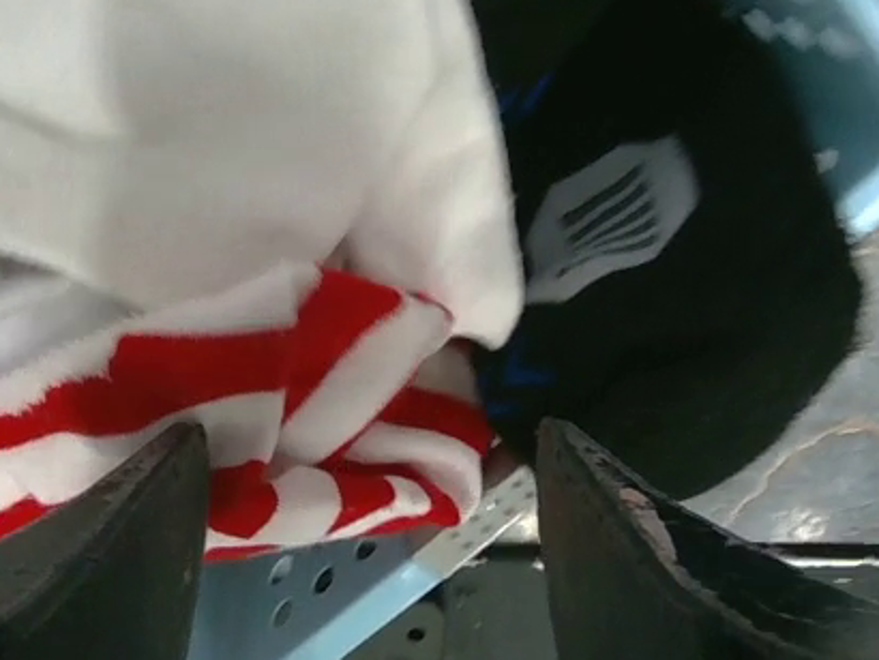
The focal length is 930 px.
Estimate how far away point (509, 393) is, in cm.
19.4
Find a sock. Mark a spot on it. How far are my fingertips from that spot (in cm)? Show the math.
Where the fingertips would meet: at (369, 438), depth ≈ 14.9 cm
Sock: at (684, 335), depth ≈ 16.7 cm
Ahead = object depth - fingertip depth = 16.7 - 14.9 = 1.8 cm
Right of the fingertips ≈ 5.7 cm
Down from the fingertips ≈ -1.6 cm
Total distance = sqrt(ahead^2 + right^2 + down^2) = sqrt(1.8^2 + 5.7^2 + (-1.6)^2) = 6.2 cm
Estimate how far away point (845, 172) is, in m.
0.182
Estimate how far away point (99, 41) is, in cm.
13.8
